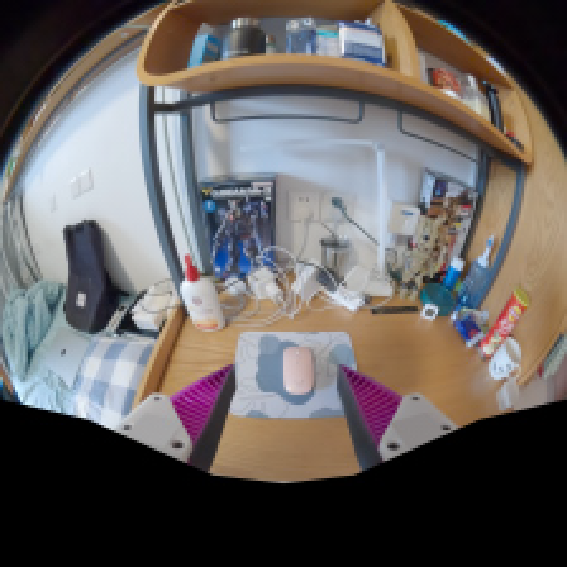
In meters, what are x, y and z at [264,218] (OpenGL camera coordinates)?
(-0.049, 0.162, -0.545)

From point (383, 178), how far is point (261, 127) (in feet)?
1.087

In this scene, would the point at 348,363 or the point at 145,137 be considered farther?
the point at 348,363

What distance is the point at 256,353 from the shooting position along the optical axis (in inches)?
18.83

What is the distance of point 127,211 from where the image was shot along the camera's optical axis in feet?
2.007

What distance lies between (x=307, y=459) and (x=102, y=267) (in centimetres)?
95.2

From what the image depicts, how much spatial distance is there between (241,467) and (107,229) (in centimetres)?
90.8

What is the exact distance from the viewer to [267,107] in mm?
423

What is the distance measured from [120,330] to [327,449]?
801 mm

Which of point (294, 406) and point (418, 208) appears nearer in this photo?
point (294, 406)

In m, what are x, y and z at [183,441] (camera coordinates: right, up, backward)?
(-0.040, -0.064, -0.064)

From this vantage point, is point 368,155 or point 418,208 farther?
point 418,208

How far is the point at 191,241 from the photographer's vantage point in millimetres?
664

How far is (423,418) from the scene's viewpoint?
0.229 ft

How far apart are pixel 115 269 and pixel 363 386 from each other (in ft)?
3.427

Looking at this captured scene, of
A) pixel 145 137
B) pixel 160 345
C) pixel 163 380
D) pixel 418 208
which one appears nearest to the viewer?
pixel 145 137

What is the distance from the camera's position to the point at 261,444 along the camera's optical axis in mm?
321

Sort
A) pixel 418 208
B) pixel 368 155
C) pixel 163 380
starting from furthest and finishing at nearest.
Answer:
pixel 418 208, pixel 368 155, pixel 163 380

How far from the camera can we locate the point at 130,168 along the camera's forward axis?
20.18 inches

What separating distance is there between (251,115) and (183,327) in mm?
582

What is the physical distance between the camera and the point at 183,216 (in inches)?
23.83

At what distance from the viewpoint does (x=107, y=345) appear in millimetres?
519

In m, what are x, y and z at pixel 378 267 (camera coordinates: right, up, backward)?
(0.285, 0.048, -0.628)
